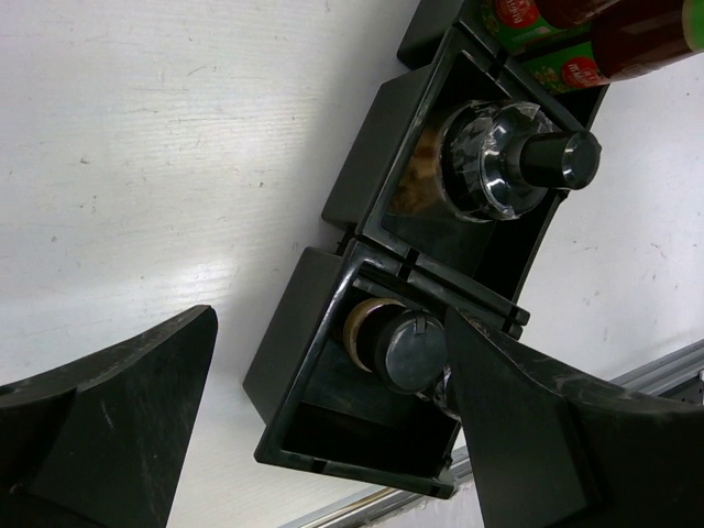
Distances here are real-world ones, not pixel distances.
the spot at pixel x=266, y=303 → the spot at pixel x=375, y=58 length:
0.177m
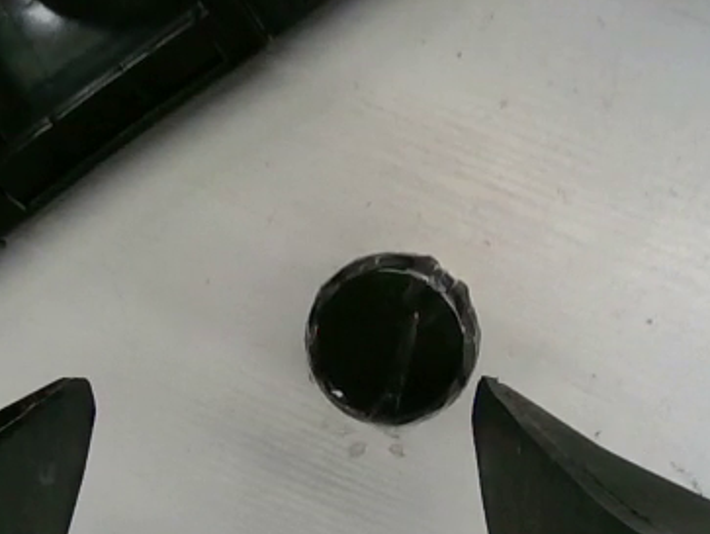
the spot at pixel x=237, y=429 → the spot at pixel x=124, y=421 length:
0.046m
